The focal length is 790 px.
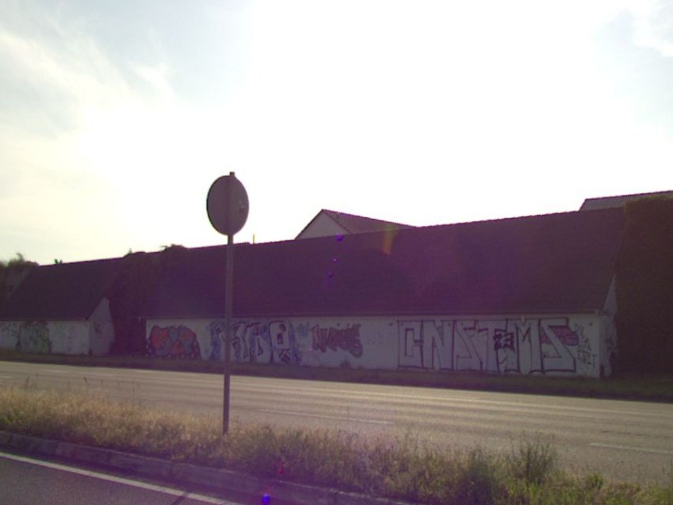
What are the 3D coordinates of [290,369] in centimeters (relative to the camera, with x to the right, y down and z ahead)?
(-195, 480, 3291)

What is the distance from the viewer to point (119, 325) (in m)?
50.5

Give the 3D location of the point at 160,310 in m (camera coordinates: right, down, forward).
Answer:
(-10.17, 3.26, 45.27)

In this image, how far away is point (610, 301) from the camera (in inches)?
1176

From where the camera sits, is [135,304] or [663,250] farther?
[135,304]

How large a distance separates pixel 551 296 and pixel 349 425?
65.8 feet

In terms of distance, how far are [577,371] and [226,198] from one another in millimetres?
24016

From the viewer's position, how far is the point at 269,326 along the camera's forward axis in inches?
1548

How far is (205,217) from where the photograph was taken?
7.79 meters

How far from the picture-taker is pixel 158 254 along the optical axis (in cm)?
5005

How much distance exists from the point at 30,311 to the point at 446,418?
156 feet

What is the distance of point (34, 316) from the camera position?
176 ft

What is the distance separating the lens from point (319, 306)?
37646 mm

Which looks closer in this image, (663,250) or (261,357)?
(663,250)

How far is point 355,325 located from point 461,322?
5.49m

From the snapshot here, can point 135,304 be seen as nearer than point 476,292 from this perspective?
No

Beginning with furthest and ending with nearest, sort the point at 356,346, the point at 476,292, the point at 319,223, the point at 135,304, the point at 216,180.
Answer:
the point at 319,223 → the point at 135,304 → the point at 356,346 → the point at 476,292 → the point at 216,180

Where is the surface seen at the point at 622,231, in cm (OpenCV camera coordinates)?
(1090, -76, 3065)

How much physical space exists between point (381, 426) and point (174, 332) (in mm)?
33848

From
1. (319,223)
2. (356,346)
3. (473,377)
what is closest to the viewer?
(473,377)

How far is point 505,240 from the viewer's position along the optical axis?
3394cm

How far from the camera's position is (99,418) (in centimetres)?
879

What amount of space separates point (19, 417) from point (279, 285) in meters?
30.8
